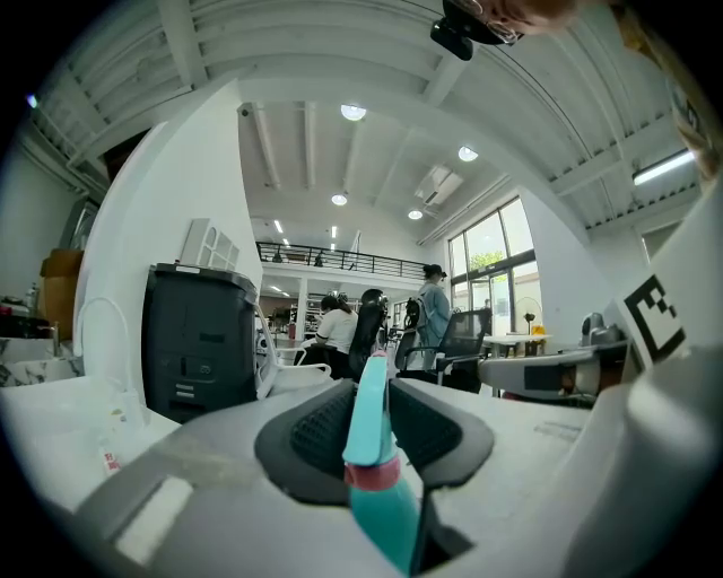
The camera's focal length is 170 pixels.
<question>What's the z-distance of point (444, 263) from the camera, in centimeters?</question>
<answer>543.4 centimeters.</answer>
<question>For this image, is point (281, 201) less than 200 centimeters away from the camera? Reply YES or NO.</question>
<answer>NO</answer>
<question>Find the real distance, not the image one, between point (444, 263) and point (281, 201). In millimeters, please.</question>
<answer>Roughly 6203 millimeters in a straight line.</answer>
